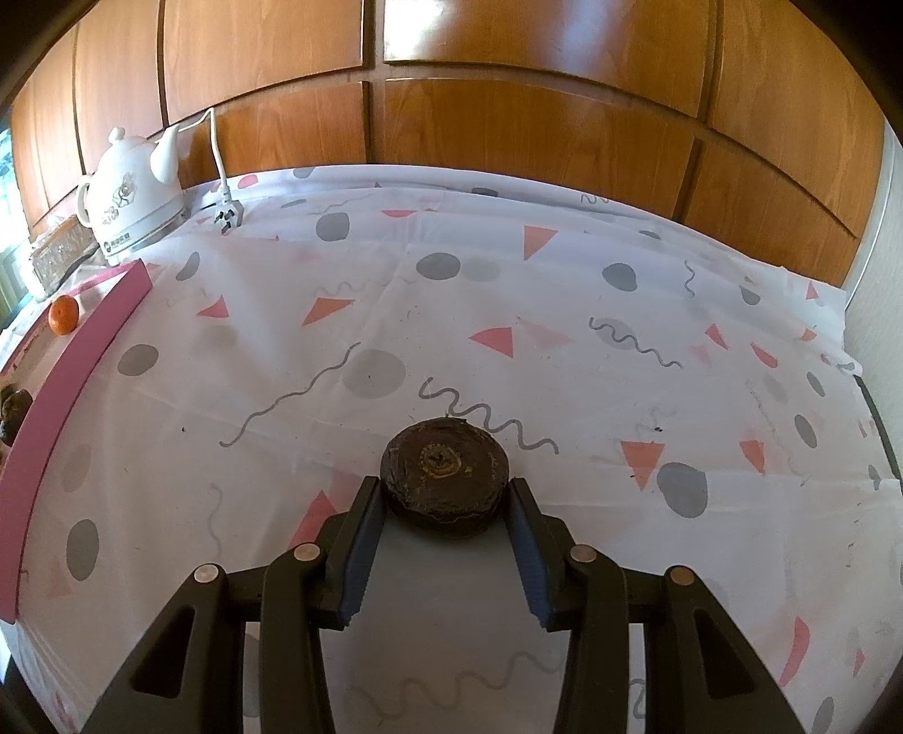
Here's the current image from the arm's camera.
Planning a pinch grasp on the dark round fruit at x=443, y=470: how wide is it, in inches? Format: JSON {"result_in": 1.6}
Need depth of the dark round fruit at x=443, y=470 from the camera. [inches] Format: JSON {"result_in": 4.3}
